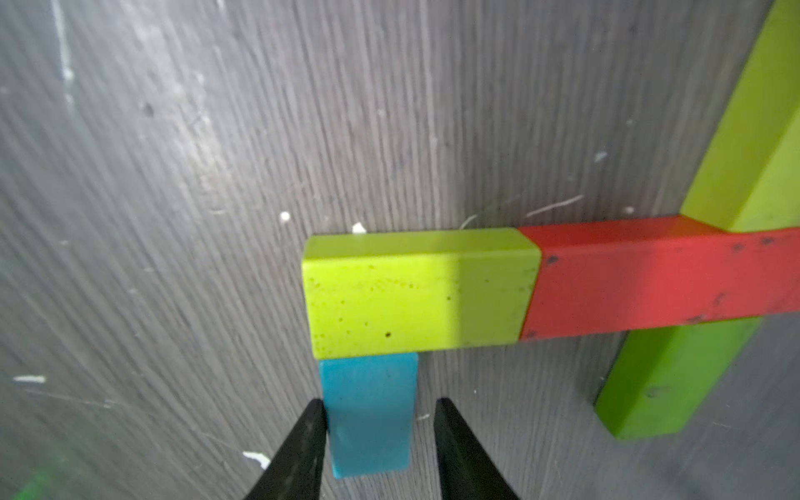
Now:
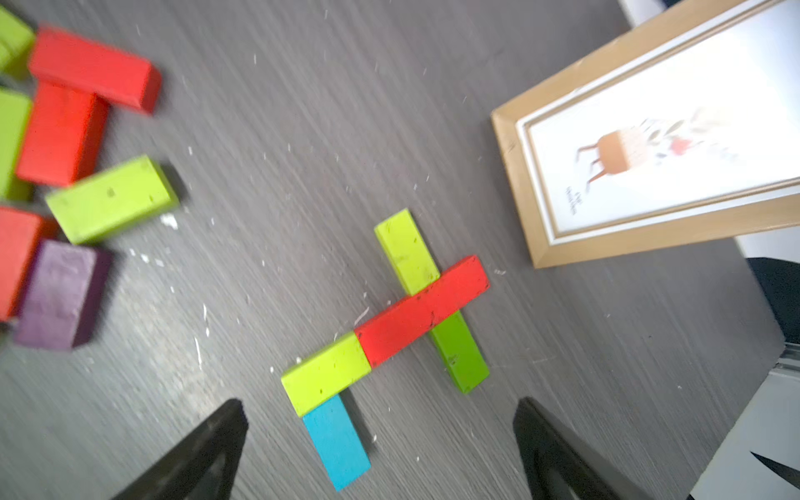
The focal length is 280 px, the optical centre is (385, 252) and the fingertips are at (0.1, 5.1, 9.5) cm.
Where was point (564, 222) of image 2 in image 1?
out of view
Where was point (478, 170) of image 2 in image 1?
out of view
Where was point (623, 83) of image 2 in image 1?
out of view
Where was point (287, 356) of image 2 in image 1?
[336, 206]
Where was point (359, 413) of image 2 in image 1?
[424, 381]
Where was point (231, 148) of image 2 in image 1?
out of view
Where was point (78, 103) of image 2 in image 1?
out of view
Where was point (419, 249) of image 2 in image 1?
out of view
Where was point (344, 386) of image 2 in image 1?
[440, 347]
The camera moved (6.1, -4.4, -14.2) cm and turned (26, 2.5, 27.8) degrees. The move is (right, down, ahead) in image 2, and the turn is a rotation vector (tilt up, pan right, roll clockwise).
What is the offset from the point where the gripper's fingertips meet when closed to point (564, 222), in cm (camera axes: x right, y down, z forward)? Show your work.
Match in image 1: out of view, so can't triangulate
Estimated depth ≈ 24.2 cm
Right of the camera ≈ 15.5 cm
Down from the camera ≈ -2.4 cm
From the fingertips = (right, down, depth) - fingertips = (15.5, -2.4, 24.2) - (0.1, 5.1, 9.5) = (15.4, -7.5, 14.7) cm
Between the fingers? no
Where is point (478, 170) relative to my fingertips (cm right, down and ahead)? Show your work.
Match in image 1: out of view, so can't triangulate
Estimated depth ≈ 26.0 cm
Right of the camera ≈ 8.6 cm
Down from the camera ≈ -7.1 cm
From the fingertips = (right, down, depth) - fingertips = (8.6, -7.1, 26.0) - (0.1, 5.1, 9.5) = (8.5, -12.2, 16.5) cm
Between the fingers? no
